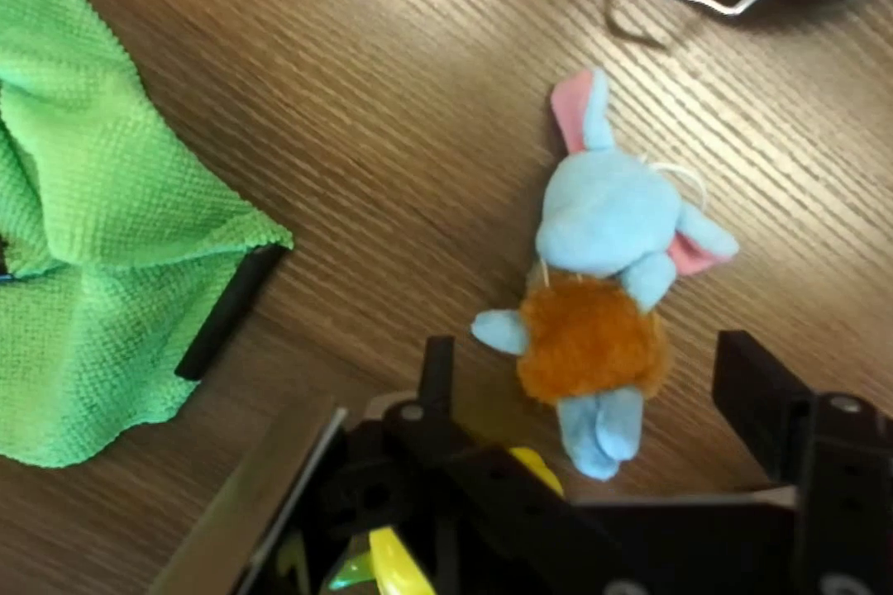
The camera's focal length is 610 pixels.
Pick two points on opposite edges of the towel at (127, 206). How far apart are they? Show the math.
Actual span ≈ 11.1 cm
Opposite edges: (127, 53), (127, 430)
Span in the image = 430 - 53 = 377 px
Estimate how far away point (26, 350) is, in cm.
18.3
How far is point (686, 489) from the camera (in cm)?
20.8
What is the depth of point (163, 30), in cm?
17.4
